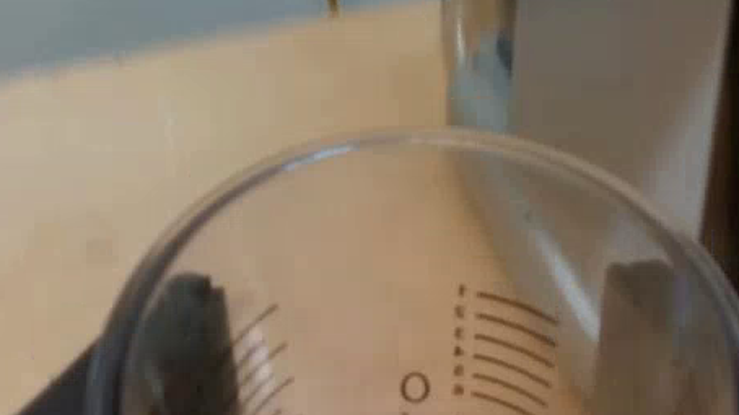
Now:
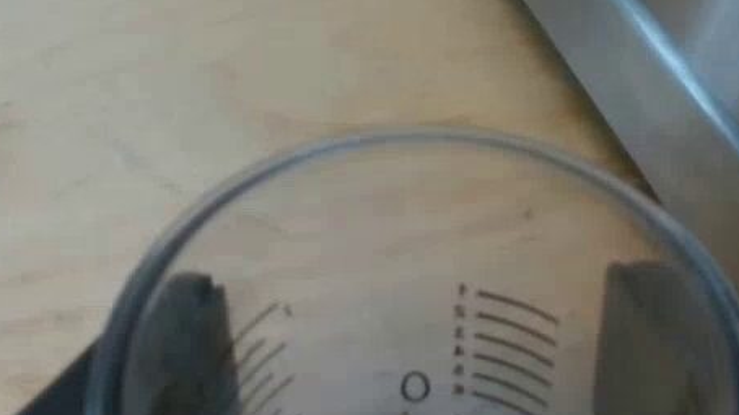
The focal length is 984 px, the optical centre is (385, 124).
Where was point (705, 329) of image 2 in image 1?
on the gripper
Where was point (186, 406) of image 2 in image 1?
on the gripper
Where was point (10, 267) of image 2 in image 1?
out of view
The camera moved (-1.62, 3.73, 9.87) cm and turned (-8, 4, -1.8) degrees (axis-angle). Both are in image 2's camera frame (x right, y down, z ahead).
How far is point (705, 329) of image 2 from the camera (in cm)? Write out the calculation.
Same point in image 1: it moves with the camera, so can't triangulate
Estimated depth: about 9.5 cm
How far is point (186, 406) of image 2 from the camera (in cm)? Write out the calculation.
Same point in image 1: it moves with the camera, so can't triangulate
Estimated depth: about 9.8 cm
